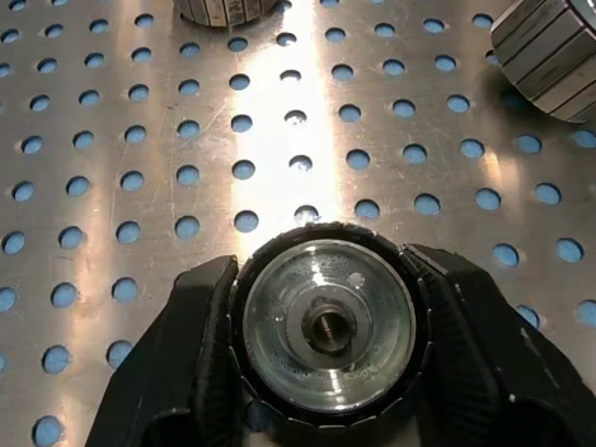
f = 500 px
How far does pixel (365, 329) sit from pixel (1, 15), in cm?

Around 16 centimeters.

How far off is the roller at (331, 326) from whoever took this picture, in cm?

Around 10 centimeters.

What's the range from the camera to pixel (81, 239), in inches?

Around 5 inches.

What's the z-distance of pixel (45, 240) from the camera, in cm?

Around 12 centimeters.

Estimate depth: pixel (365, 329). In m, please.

Around 0.10 meters.

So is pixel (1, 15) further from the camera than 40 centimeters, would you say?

No.

